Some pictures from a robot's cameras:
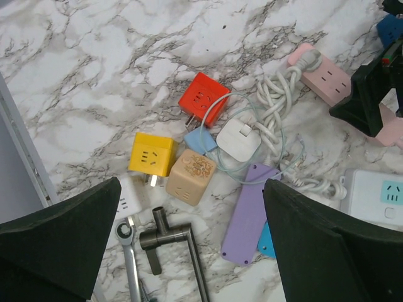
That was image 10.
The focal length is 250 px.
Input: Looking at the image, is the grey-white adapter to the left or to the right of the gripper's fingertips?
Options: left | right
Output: right
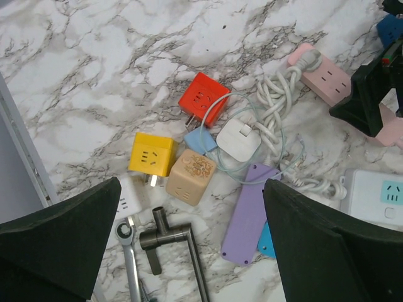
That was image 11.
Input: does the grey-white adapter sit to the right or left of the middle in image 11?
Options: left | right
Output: right
